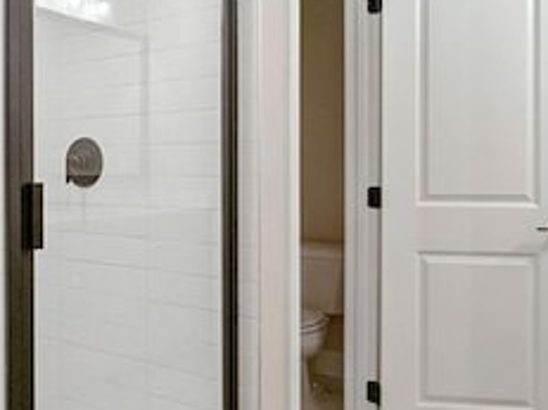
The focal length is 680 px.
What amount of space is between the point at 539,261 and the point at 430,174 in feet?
1.61

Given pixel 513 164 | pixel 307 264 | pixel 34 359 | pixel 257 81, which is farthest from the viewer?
pixel 307 264

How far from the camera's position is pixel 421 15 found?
2.73m

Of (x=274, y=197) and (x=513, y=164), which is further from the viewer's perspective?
(x=513, y=164)

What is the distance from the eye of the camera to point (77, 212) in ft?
5.41

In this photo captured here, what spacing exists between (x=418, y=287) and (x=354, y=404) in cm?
54

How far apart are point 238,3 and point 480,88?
3.88ft

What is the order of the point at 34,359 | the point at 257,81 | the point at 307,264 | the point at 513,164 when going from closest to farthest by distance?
the point at 34,359 → the point at 257,81 → the point at 513,164 → the point at 307,264

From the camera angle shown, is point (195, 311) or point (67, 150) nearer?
point (67, 150)

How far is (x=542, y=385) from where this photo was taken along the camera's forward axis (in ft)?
9.05

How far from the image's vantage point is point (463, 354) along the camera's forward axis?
2.78 meters

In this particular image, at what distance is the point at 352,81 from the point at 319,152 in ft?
2.87

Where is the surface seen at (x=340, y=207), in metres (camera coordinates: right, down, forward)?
(0.31, 0.00, 3.67)

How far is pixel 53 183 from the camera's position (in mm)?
1537

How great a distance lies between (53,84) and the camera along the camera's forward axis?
150cm

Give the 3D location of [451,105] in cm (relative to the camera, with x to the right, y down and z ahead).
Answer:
(64, -39, 274)

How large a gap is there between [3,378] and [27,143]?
0.48m

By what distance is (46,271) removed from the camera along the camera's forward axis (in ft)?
4.97

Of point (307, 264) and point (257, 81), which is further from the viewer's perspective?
point (307, 264)

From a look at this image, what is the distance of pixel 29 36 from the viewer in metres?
1.32

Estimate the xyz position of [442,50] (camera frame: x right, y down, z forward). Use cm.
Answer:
(61, -59, 273)

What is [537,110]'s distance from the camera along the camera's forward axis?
272cm

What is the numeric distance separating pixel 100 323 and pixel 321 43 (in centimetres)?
232
